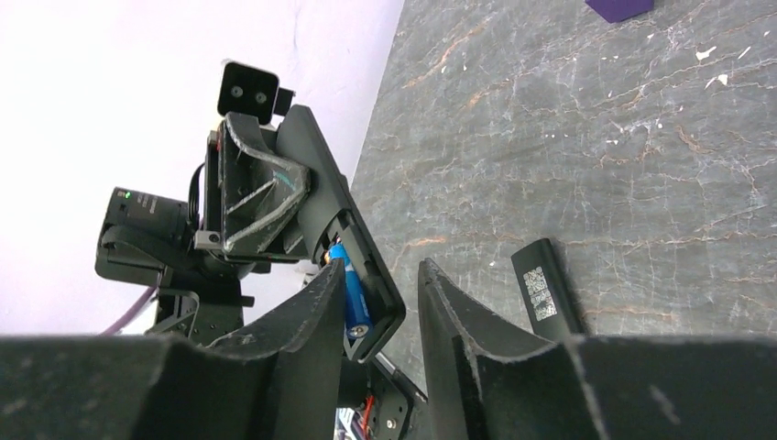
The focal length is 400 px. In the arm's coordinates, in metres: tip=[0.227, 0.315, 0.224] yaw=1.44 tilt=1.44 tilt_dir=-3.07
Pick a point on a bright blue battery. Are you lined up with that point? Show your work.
Bright blue battery: pixel (357, 313)
Where the gripper would land if lowered straight down: (657, 324)
Error right in the picture ≈ -0.009 m
Error up in the picture ≈ -0.016 m (measured in the arm's xy plane; from this camera angle, the point appears above the landing spot)
Picture right, in the arm's axes = (cos(yaw), sin(yaw)) = (cos(1.44), sin(1.44)) = (0.130, 0.991)
Picture up, in the arm's axes = (-sin(yaw), cos(yaw)) = (-0.991, 0.130)
Move = error right · picture right + error up · picture up = -0.009 · (0.130, 0.991) + (-0.016) · (-0.991, 0.130) = (0.015, -0.011) m
Target = tip + move = (0.227, 0.315) + (0.015, -0.011) = (0.242, 0.304) m
Length of the move = √(0.015² + (-0.011)²) = 0.019 m
Lined up (within 0.02 m)? 0.019 < 0.02, so yes
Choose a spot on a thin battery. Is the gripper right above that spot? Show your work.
Thin battery: pixel (557, 323)
Where the gripper would land if lowered straight down: (657, 324)
Error right in the picture ≈ -0.062 m
Error up in the picture ≈ 0.009 m
Picture right, in the arm's axes = (cos(yaw), sin(yaw)) = (cos(1.44), sin(1.44)) = (0.130, 0.991)
Picture up, in the arm's axes = (-sin(yaw), cos(yaw)) = (-0.991, 0.130)
Move = error right · picture right + error up · picture up = -0.062 · (0.130, 0.991) + 0.009 · (-0.991, 0.130) = (-0.017, -0.060) m
Target = tip + move = (0.227, 0.315) + (-0.017, -0.060) = (0.210, 0.255) m
Length of the move = √((-0.017)² + (-0.060)²) = 0.062 m
Lined up (within 0.02 m)? 0.062 ≥ 0.02, so no
